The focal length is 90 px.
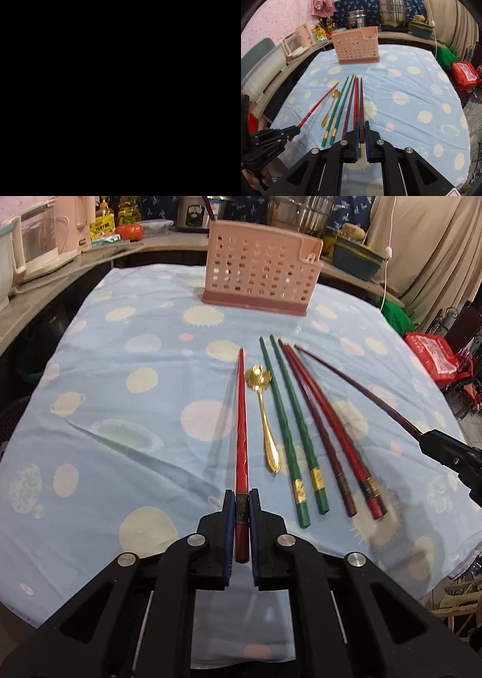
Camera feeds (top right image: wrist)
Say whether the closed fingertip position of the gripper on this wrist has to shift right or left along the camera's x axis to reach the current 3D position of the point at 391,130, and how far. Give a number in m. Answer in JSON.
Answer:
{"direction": "right", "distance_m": 0.060}

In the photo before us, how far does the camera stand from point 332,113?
233 millimetres

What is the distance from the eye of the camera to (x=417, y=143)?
5.95 inches

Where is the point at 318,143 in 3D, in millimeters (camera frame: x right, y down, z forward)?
(-103, 98, 186)

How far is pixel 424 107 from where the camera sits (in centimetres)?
19.7

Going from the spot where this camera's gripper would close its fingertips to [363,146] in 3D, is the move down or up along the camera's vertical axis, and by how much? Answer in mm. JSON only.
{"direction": "down", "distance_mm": 53}

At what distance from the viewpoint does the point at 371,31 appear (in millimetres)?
299

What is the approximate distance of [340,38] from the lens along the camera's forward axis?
295mm

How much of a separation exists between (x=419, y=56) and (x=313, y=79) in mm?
521

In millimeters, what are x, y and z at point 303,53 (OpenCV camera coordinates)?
(-453, -366, 539)

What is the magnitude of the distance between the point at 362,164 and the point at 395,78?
253 millimetres

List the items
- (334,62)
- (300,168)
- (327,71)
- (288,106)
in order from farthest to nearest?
1. (334,62)
2. (327,71)
3. (288,106)
4. (300,168)

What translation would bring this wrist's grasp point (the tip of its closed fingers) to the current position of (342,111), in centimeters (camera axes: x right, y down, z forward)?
(-5.1, -1.0, 10.3)

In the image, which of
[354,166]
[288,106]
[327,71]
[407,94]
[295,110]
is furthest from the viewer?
[327,71]

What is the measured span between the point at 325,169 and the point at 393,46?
1.939ft

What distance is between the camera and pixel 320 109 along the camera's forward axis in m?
0.248

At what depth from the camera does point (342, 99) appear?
0.258 metres

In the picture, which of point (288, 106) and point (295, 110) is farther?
point (288, 106)

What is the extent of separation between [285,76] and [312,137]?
39.6cm

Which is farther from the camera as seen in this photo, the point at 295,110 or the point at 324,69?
the point at 324,69

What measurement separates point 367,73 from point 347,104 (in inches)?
5.58

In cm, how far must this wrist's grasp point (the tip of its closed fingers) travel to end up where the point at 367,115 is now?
8.5

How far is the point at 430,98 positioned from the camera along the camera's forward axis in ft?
0.687

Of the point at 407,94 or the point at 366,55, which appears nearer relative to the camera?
the point at 407,94

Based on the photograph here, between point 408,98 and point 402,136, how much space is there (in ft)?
0.335

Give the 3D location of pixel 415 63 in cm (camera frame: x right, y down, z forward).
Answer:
(21.9, -15.6, 31.9)

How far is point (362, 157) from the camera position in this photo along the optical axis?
0.157 m
